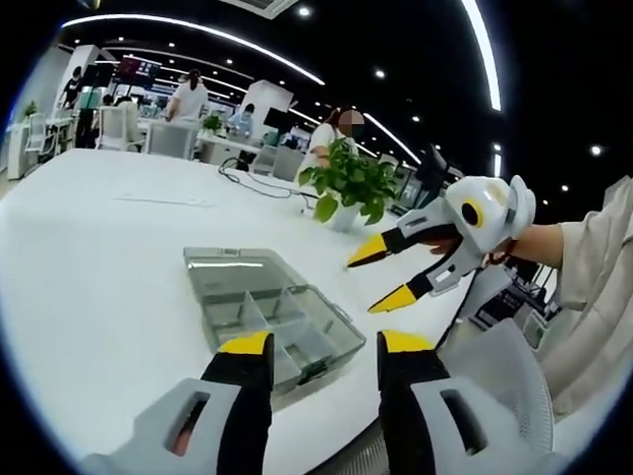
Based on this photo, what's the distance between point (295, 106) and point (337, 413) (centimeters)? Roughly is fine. 630
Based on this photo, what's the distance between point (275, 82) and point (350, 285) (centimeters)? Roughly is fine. 588
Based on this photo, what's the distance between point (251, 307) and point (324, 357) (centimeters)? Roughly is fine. 9
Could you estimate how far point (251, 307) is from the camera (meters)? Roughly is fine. 0.22
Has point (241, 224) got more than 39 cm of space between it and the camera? Yep
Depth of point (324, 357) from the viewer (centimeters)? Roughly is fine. 19
